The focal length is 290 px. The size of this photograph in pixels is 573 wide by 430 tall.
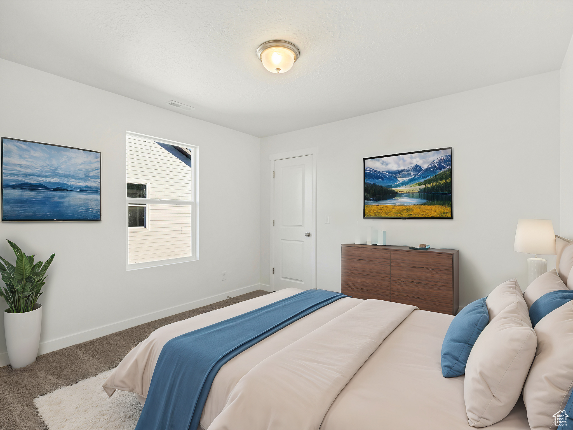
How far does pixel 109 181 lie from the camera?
3189 mm

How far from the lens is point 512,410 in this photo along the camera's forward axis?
104cm

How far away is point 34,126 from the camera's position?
2.68 meters

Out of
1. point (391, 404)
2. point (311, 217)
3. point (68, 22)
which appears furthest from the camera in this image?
point (311, 217)

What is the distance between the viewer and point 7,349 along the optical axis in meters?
2.44

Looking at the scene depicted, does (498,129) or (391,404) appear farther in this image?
(498,129)

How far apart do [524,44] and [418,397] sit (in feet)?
9.08

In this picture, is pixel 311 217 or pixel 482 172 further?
pixel 311 217

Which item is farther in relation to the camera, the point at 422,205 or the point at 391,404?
the point at 422,205

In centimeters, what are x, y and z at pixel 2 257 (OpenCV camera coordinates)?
(-239, 36, 245)

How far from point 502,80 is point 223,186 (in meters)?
3.61

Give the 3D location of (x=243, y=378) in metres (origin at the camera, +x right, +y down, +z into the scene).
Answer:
(-0.18, 0.69, 1.23)

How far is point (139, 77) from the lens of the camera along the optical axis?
2828 mm

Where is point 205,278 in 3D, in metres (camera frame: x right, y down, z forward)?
(-1.16, 0.91, 4.16)

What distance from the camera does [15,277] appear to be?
2.37 meters

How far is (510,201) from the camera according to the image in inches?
116

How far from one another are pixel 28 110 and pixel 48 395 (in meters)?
2.41

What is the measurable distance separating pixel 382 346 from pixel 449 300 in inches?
70.1

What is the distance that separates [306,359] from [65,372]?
7.28 feet

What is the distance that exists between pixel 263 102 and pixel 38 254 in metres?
2.75

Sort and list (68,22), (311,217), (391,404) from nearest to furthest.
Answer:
1. (391,404)
2. (68,22)
3. (311,217)

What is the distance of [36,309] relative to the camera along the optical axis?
2.49 m

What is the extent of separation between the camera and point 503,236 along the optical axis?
3006 millimetres
